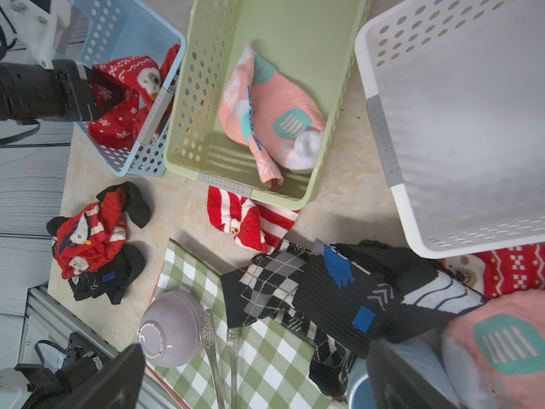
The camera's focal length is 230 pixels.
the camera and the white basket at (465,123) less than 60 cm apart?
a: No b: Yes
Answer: b
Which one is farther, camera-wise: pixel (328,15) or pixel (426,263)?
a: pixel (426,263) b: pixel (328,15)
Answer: b
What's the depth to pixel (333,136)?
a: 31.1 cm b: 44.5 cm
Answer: a
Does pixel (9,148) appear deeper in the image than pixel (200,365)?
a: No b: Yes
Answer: b
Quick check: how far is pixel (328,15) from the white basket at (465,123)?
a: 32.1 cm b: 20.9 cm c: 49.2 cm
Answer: b
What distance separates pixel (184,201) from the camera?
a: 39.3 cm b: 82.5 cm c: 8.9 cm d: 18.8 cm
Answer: a
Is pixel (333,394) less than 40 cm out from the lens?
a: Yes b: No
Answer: a
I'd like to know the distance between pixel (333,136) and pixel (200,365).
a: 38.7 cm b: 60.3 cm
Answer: a
